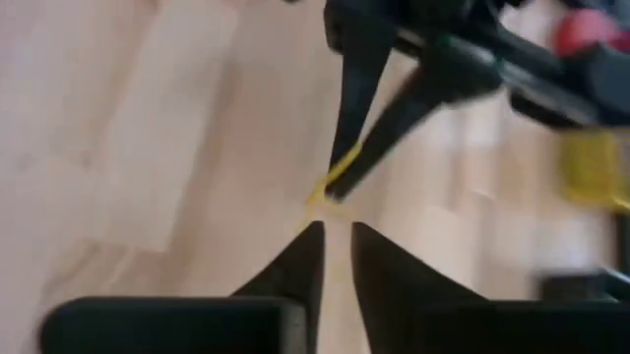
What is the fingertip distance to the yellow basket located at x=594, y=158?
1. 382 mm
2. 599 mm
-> 1. 382 mm
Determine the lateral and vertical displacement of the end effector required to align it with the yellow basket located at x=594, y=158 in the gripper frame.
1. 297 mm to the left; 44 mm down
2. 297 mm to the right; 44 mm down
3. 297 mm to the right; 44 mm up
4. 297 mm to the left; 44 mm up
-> 2. 297 mm to the right; 44 mm down
